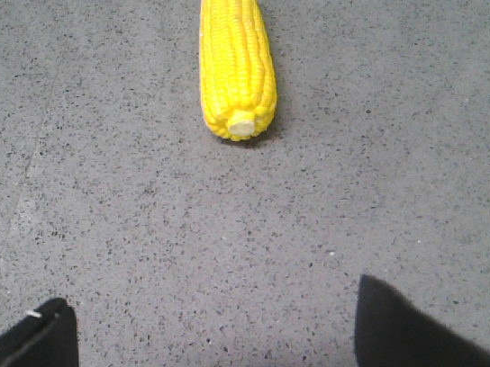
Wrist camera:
displacement to the corn, fingertip origin, gripper axes
Measure in centimeters. Write numbers in words.
Right by one centimetre, up by five centimetres and forward by twenty centimetres.
